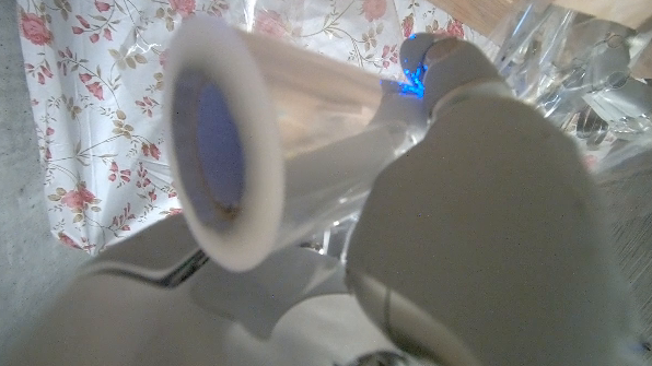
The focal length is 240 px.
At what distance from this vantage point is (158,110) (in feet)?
2.160

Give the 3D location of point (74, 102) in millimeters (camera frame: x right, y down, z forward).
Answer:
(-609, -181, 608)

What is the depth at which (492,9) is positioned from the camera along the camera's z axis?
565 millimetres

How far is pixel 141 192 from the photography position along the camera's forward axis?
0.709 metres

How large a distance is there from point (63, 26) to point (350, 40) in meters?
0.649

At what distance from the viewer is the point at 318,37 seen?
0.647m

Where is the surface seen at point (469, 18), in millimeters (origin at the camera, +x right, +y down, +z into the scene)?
(374, -395, 634)

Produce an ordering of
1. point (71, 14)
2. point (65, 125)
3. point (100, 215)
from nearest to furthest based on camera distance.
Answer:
point (71, 14), point (65, 125), point (100, 215)

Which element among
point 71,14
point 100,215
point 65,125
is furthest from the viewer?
point 100,215

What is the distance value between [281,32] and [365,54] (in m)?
0.228

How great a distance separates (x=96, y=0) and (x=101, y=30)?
5.1cm

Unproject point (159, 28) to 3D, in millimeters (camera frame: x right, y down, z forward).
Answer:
(-392, -335, 590)

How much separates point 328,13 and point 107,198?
781 millimetres

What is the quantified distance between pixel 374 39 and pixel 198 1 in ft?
1.424

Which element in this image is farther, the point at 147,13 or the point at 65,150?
the point at 65,150

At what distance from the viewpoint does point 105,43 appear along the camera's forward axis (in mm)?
573

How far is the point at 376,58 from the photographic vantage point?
0.679 meters

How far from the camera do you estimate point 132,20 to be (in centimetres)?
57.2

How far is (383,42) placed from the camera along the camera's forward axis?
2.183ft

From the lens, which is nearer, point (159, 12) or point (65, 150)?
point (159, 12)

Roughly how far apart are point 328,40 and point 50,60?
650mm

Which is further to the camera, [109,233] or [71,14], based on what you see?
[109,233]

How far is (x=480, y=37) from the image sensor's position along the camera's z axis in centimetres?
69.7
